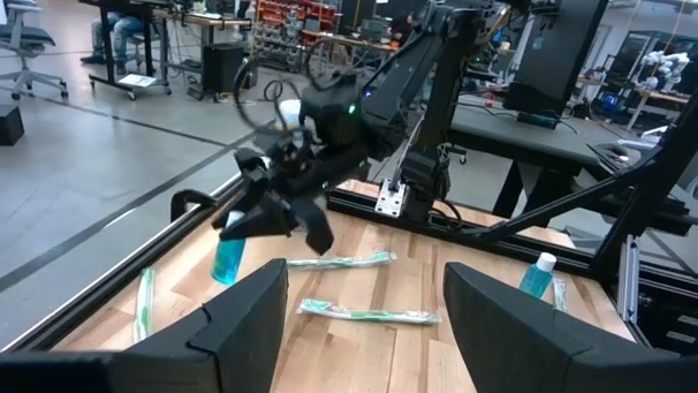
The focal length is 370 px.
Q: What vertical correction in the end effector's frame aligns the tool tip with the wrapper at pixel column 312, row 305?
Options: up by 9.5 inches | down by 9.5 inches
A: down by 9.5 inches
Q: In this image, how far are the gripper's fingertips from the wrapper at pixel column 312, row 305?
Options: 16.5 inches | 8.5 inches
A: 16.5 inches
